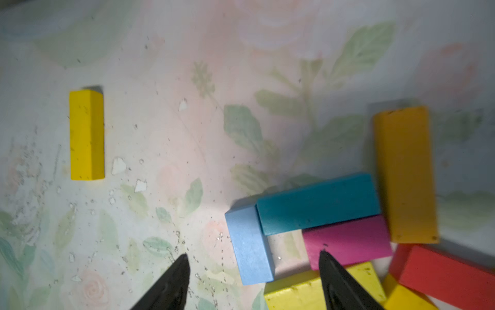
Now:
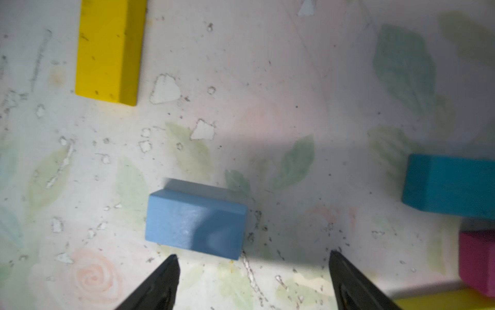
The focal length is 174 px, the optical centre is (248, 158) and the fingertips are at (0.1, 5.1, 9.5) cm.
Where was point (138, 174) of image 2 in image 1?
[110, 218]
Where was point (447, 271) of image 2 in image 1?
[301, 256]
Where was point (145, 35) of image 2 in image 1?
[105, 138]
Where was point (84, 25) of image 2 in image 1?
[72, 143]
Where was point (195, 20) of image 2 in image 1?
[128, 124]
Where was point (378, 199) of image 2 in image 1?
[245, 211]
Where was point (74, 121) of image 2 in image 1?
[75, 192]
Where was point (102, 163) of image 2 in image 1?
[91, 215]
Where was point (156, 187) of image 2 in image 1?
[120, 225]
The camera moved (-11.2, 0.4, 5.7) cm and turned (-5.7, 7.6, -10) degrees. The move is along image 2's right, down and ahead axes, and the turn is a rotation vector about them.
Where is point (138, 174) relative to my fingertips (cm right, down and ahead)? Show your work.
Match in image 1: (110, 218)
Lens distortion: small
Without the rotation = (110, 218) rotated by (5.7, -7.6, 10) degrees = (64, 176)
Disparity in x = 64 - 138 = -74 px
Pixels from centre = 64 - 248 = -184 px
Depth = (focal length * move right - pixels from centre * move ahead) / disparity = (174 * (-11.2) - (-184) * 5.7) / (-74) = (-1948.8 - (-1048.8)) / (-74) = -900 / (-74) = 12.2 cm
Right of the camera = (x - centre x) * depth / focal length = (138 - 248) * 12.2 / 174 = -7.7 cm
Down from the camera = (y - centre y) * depth / focal length = (174 - 158) * 12.2 / 174 = 1.1 cm
Offset = (right, down, depth) - fingertips = (-7.7, 1.1, 12.2) - (0.1, 5.1, 9.5) = (-7.8, -4.0, 2.7) cm
Between the fingers? no
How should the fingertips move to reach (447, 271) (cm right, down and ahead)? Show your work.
Match in image 1: (301, 256)
Lens distortion: small
Without the rotation = (301, 256) rotated by (5.7, -7.6, 10) degrees = (260, 237)
Disparity in x = 260 - 447 = -187 px
Pixels from centre = 260 - 248 = 12 px
Depth = (focal length * move right - pixels from centre * move ahead) / disparity = (174 * (-11.2) - 12 * 5.7) / (-187) = (-1948.8 - 68.4) / (-187) = -2017.2 / (-187) = 10.8 cm
Right of the camera ≈ 12.4 cm
Down from the camera ≈ 6.5 cm
Offset = (right, down, depth) - fingertips = (12.4, 6.5, 10.8) - (0.1, 5.1, 9.5) = (12.3, 1.4, 1.3) cm
Between the fingers? no
